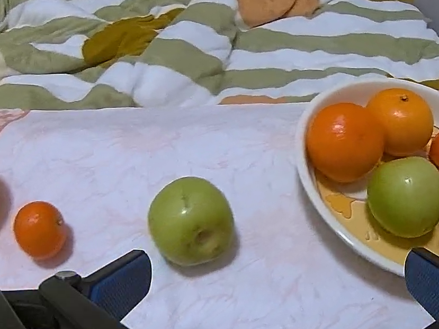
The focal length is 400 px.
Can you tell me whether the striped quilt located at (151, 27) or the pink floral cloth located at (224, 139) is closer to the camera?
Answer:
The pink floral cloth
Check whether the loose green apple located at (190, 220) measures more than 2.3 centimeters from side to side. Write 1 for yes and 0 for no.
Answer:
1
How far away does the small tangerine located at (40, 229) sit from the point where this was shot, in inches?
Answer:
~8.3 inches
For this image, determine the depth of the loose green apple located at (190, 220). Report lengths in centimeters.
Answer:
~21.7 centimeters
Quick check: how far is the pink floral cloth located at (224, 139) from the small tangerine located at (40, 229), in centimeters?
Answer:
~16.1 centimeters
